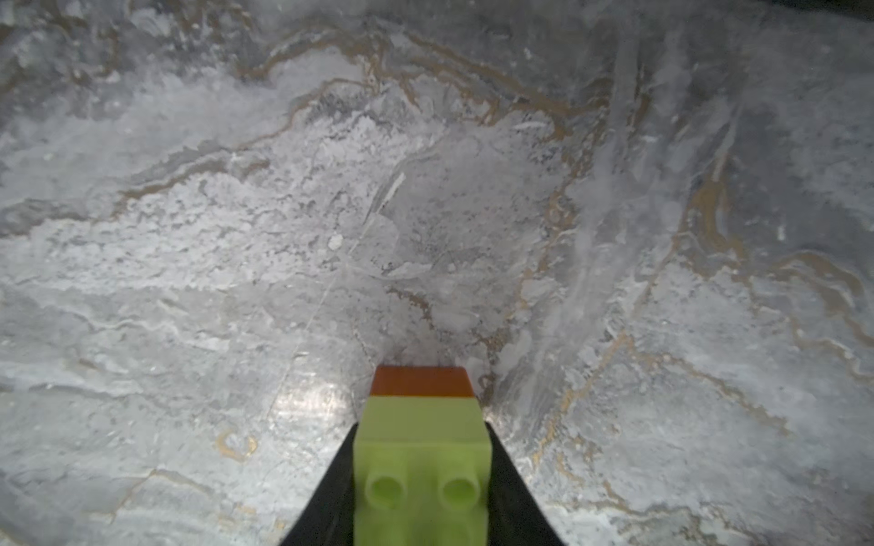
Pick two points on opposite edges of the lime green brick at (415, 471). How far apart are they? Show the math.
Physical size: about 3.2 cm
Opposite edges: (354, 471), (490, 471)
Size in pixels = 490 - 354 = 136 px
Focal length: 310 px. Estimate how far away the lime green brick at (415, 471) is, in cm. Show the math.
Distance = focal length * physical size / size in pixels = 310 * 3.2 / 136 = 7.3 cm
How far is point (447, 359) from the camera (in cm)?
9.6
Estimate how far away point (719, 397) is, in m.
0.101
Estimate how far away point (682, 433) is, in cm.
10.3
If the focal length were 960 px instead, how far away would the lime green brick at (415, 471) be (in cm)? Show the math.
Distance = focal length * physical size / size in pixels = 960 * 3.2 / 136 = 22.6 cm
